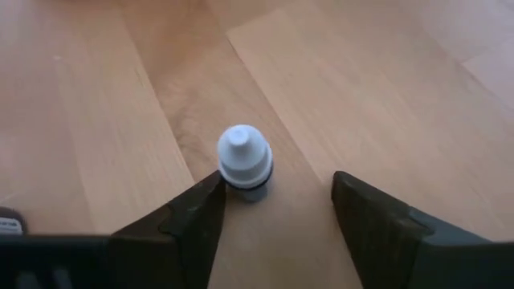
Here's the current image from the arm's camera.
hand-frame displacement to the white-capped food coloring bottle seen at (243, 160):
14 mm left, 22 mm up and 22 mm back
